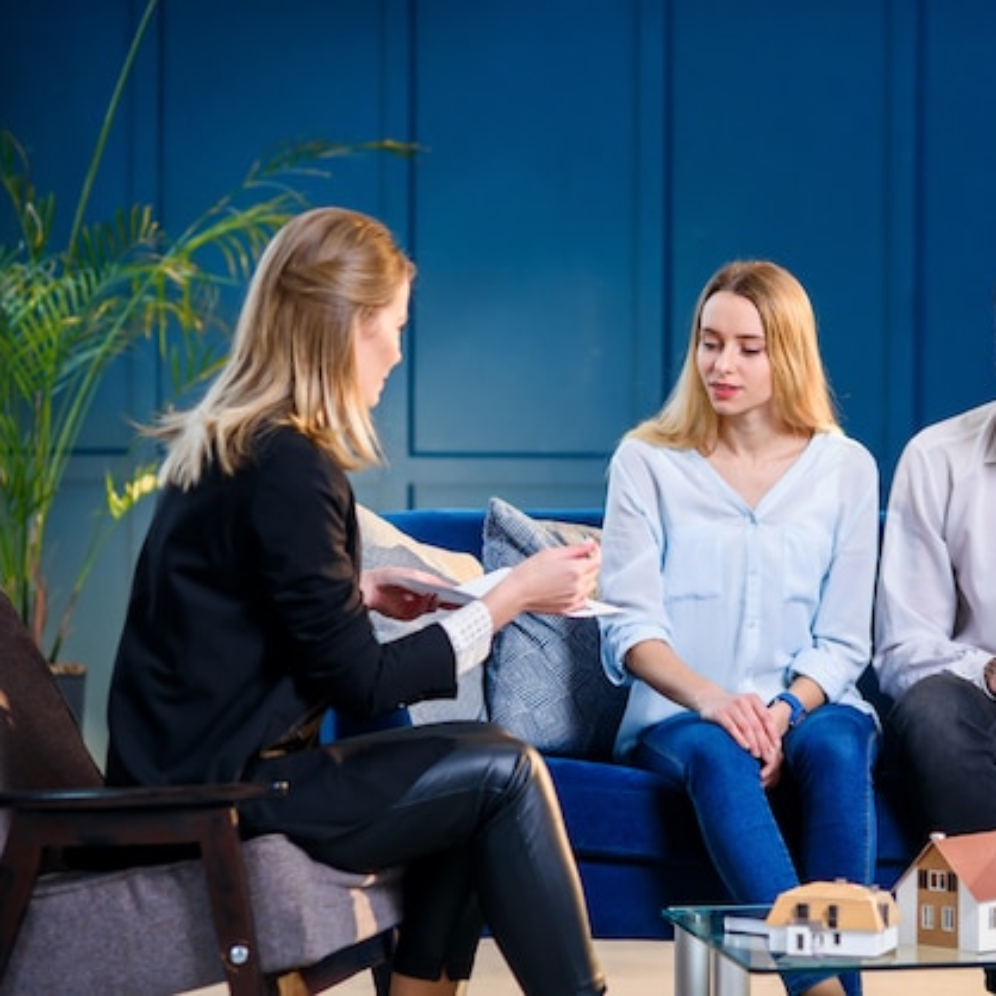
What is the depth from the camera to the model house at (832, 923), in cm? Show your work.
Edges: (764, 919), (898, 918)
Real size across the line of sight: about 13.0 cm
Size in the image = sqrt((898 - 764)^2 + (919 - 918)^2) = 134 px
Focal length: about 3600 px
Depth = focal length * real size / size in the image = 3600 * 13.0 / 134 = 349.3 cm
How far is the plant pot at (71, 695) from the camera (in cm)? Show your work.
Edges: (52, 665), (82, 726)
Real size across the line of sight: about 14.7 cm
Size in the image = sqrt((82 - 52)^2 + (726 - 665)^2) = 68 px
Depth = focal length * real size / size in the image = 3600 * 14.7 / 68 = 778.2 cm
